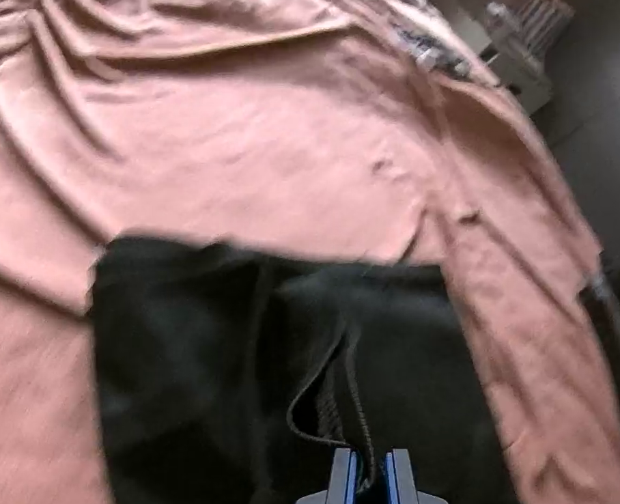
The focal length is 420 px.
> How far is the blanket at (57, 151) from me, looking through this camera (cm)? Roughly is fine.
about 24 centimetres
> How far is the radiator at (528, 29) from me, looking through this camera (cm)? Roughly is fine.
about 127 centimetres
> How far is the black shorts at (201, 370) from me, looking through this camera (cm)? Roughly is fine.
about 18 centimetres
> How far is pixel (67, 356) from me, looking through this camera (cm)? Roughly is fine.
about 18 centimetres
